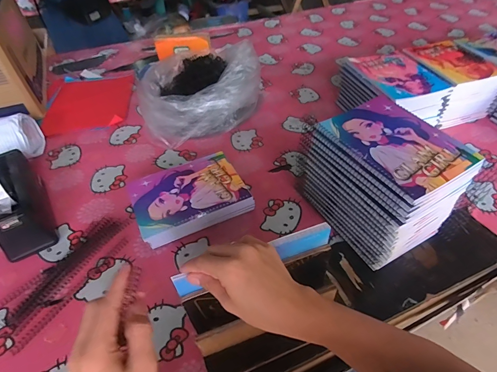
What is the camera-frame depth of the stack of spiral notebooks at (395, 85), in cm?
76.6
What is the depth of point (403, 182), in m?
0.46
